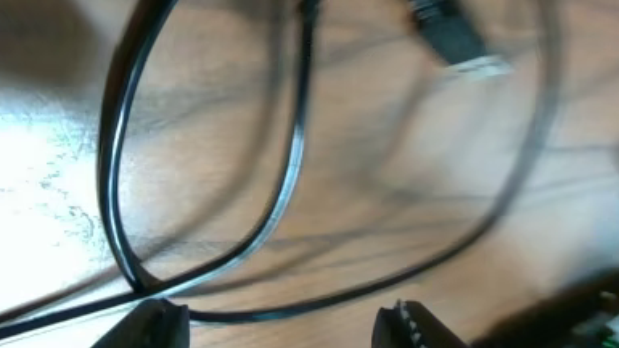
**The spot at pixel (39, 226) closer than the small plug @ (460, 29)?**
yes

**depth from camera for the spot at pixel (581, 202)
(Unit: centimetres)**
about 29.7 centimetres

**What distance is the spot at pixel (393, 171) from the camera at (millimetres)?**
about 181 millimetres

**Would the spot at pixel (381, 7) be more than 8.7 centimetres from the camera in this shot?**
yes

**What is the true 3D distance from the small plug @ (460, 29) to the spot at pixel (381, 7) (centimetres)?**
about 2.5 centimetres

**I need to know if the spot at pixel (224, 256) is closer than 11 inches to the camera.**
yes

